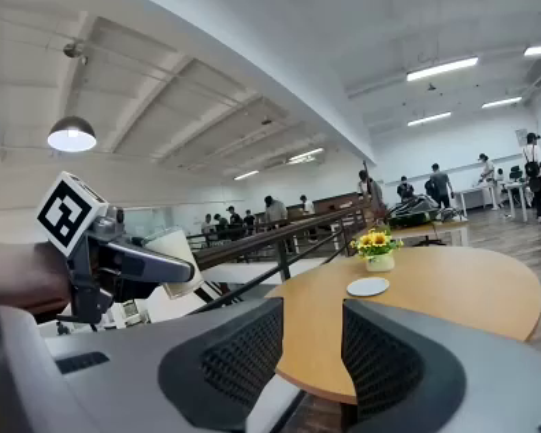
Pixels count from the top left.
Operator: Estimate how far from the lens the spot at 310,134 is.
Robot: 18.5 feet
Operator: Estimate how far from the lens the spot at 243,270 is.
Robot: 15.7 feet
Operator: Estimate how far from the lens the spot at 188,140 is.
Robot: 16.9 feet
